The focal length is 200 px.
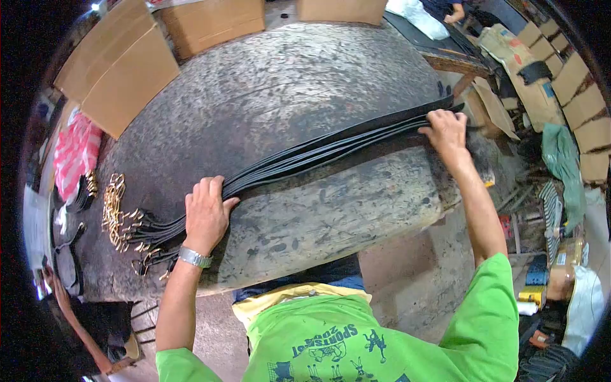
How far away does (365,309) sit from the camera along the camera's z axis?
1.399ft

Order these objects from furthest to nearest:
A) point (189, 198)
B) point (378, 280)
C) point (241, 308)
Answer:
point (378, 280), point (241, 308), point (189, 198)

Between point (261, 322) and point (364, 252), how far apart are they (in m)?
0.838

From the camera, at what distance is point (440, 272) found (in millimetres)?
1112

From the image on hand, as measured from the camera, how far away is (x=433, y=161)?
43.0 centimetres

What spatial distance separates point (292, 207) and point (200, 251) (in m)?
0.193

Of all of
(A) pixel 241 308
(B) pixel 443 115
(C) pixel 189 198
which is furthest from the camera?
(A) pixel 241 308

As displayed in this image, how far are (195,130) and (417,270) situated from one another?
4.441 feet

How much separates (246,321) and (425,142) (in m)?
0.656

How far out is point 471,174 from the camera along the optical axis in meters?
0.301

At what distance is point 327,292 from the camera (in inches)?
17.53

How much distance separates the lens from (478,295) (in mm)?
194

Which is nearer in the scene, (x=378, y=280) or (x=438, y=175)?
(x=438, y=175)

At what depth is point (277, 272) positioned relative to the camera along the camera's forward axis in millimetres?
357

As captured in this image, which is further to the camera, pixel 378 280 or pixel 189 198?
pixel 378 280

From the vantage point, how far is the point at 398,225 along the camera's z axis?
39.0cm

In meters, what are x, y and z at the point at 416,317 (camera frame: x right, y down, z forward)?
(0.637, 0.817, 1.034)

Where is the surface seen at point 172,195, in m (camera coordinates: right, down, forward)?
(-0.344, -0.004, 0.353)

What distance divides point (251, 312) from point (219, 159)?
1.250 ft

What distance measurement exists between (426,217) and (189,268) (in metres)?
0.487

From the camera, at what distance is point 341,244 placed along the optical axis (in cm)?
37.2

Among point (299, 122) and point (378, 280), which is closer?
point (299, 122)

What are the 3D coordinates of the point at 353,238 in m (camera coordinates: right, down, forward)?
(0.060, 0.081, 0.377)
